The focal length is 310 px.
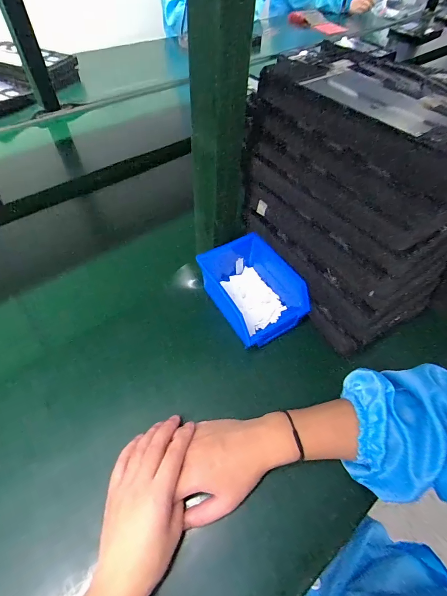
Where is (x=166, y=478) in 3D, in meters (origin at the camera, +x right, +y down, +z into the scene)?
(-0.054, 0.173, 0.294)

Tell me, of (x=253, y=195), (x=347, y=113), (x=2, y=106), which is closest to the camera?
(x=347, y=113)

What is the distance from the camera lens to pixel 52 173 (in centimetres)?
93.0

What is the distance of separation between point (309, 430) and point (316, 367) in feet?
0.310

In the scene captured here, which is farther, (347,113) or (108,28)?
(108,28)

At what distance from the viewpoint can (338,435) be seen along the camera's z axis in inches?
13.71

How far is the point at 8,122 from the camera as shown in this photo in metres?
0.821

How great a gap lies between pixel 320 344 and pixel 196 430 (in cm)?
20.3

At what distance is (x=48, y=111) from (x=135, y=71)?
1.404 ft

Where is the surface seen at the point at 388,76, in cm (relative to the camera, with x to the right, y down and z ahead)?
(18.0, -24.1, 33.5)

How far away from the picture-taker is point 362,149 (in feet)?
0.907

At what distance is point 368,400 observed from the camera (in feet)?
1.070

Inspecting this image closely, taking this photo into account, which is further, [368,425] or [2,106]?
[2,106]

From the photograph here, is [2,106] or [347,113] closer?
[347,113]

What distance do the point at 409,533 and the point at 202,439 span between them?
0.406m

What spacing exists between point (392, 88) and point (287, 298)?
26.9 cm

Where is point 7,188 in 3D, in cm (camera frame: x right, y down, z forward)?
(-61.9, -31.3, 88.4)

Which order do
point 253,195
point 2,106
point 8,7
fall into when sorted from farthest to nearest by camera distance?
1. point 2,106
2. point 8,7
3. point 253,195

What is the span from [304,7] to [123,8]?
161.5 centimetres

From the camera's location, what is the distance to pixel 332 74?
1.086 ft

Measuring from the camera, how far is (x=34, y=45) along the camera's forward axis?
72.5 centimetres

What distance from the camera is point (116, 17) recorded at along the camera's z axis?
1058 millimetres

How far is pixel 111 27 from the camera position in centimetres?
107.8
